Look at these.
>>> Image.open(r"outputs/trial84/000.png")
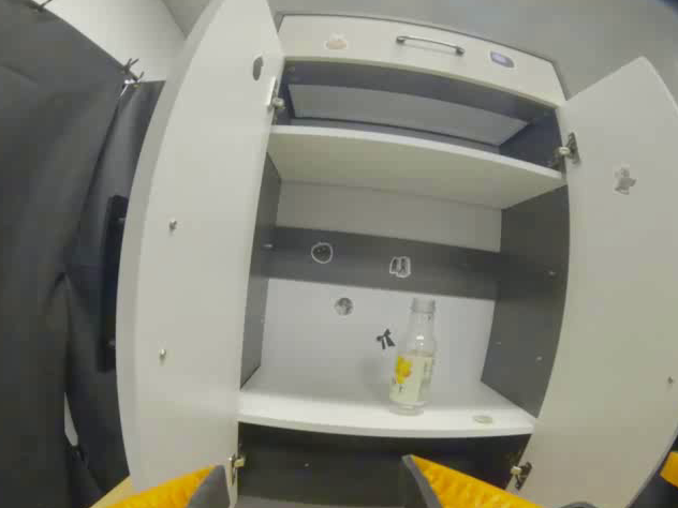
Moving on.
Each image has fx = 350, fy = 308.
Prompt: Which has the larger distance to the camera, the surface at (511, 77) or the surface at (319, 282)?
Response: The surface at (319, 282)

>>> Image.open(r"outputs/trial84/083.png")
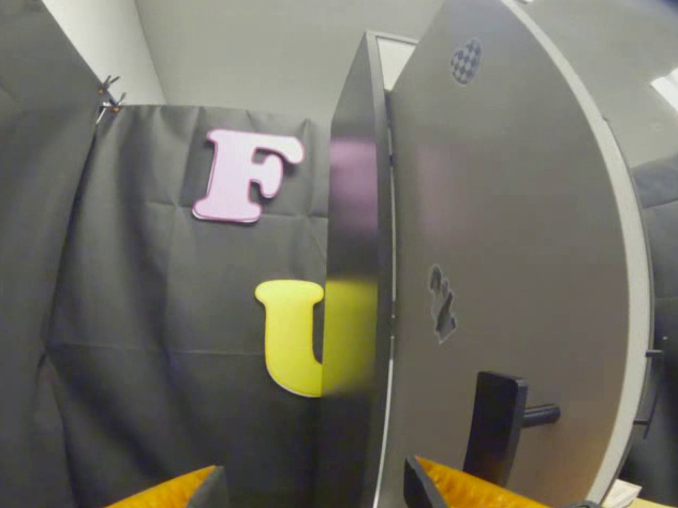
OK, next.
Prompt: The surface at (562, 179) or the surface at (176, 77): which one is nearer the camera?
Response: The surface at (562, 179)

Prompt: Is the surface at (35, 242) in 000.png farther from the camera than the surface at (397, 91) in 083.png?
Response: Yes

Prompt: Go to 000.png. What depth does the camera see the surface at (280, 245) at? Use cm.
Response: 75.7 cm

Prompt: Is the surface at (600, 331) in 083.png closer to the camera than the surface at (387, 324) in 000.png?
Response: Yes

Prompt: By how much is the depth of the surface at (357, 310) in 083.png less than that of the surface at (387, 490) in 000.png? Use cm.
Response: 9.3 cm

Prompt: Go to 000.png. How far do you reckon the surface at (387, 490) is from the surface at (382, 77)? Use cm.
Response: 90.4 cm

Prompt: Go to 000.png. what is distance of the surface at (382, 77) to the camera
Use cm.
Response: 54.8 cm

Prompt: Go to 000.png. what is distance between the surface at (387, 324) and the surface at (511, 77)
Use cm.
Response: 64.9 cm

